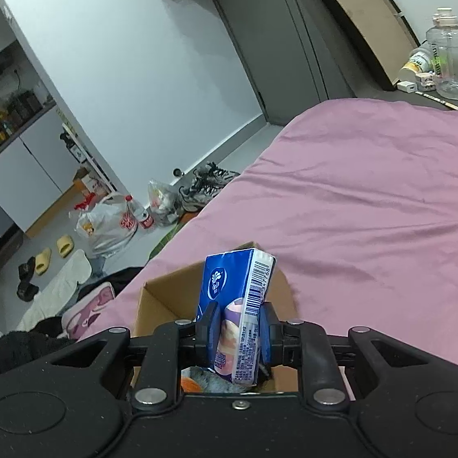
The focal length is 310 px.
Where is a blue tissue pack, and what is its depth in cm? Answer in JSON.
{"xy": [235, 278], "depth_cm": 13.7}
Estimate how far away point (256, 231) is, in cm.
44.5
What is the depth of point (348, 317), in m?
0.297
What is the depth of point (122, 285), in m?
1.131
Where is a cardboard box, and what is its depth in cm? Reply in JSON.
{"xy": [169, 298], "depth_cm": 35.4}
